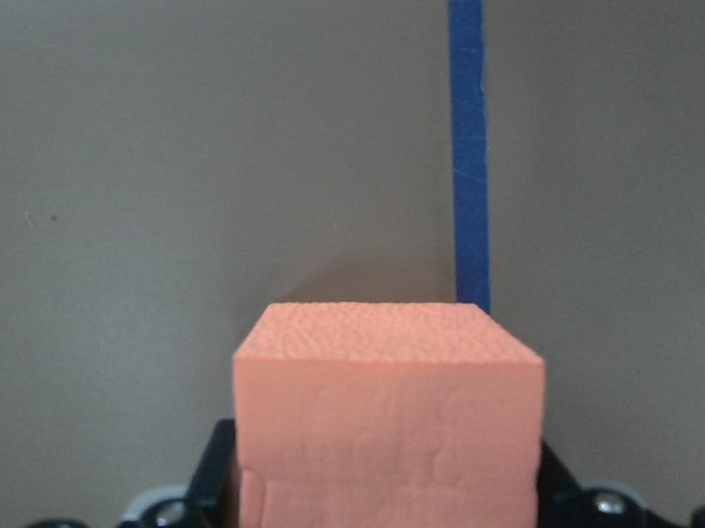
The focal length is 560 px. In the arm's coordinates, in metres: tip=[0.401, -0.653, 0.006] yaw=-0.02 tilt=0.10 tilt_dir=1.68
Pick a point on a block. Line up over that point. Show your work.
Block: pixel (388, 412)
Spot straight below the gripper: (368, 432)
Offset right in the image ≈ 0.001 m
Offset up in the image ≈ 0.026 m
Image right, in the arm's axes = (cos(yaw), sin(yaw)) = (cos(-0.02), sin(-0.02)) = (1.000, -0.020)
Image up, in the arm's axes = (-sin(yaw), cos(yaw)) = (0.020, 1.000)
Move = offset right · image right + offset up · image up = 0.001 · (1.000, -0.020) + 0.026 · (0.020, 1.000) = (0.002, 0.026) m
Target = tip + move = (0.401, -0.653) + (0.002, 0.026) = (0.403, -0.627) m
Length of the move = √(0.002² + 0.026²) = 0.026 m
Lined up before moving (within 0.02 m)? 0.026 ≥ 0.02, so no
